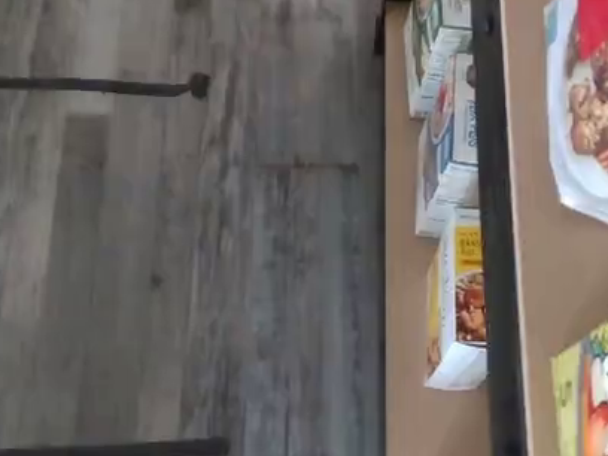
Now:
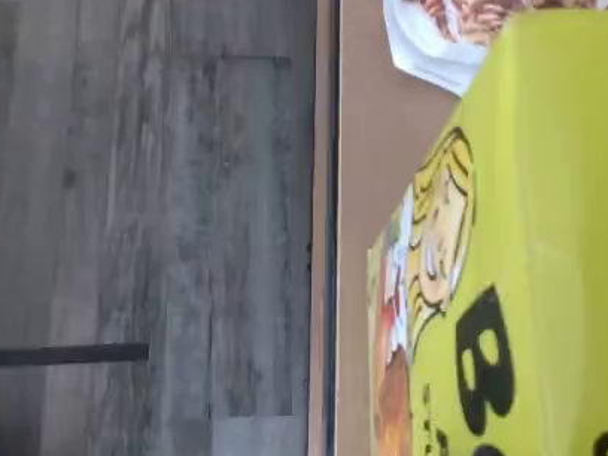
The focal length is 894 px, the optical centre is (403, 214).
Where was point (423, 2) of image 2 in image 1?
[597, 156]
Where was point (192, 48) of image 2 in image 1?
[268, 158]
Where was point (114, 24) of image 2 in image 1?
[195, 137]
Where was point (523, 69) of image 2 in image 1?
out of view
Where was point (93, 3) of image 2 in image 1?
[177, 118]
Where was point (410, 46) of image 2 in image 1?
[578, 188]
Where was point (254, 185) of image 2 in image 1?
[326, 285]
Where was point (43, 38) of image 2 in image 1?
[131, 150]
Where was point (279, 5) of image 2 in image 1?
[346, 117]
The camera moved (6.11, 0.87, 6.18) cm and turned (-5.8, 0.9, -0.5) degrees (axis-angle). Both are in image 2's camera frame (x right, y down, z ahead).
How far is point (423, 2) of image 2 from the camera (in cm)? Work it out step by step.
Same point in image 1: (597, 156)
Lens distortion: small
Corrected for the turn = (597, 156) rotated by (5.8, -0.9, 0.5) degrees = (585, 66)
Shift in x = 585 − 423 = 162 px
Pixels from centre = 585 − 403 = 182 px
Depth = (focal length × move right − pixels from centre × move ahead) / shift = (894 × 6.11 − 182 × 6.18) / 162 = (5462.34 − 1124.76) / 162 = 4337.58 / 162 = 26.8 cm
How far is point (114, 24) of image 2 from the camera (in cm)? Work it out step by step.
Same point in image 1: (195, 137)
Lens distortion: small
Corrected for the turn = (195, 137) rotated by (5.8, -0.9, 0.5) degrees = (178, 42)
Shift in x = 178 − 114 = 64 px
Pixels from centre = 178 − 403 = -225 px
Depth = (focal length × move right − pixels from centre × move ahead) / shift = (894 × 6.11 − (-225) × 6.18) / 64 = (5462.34 − (-1390.5)) / 64 = 6852.84 / 64 = 107.1 cm
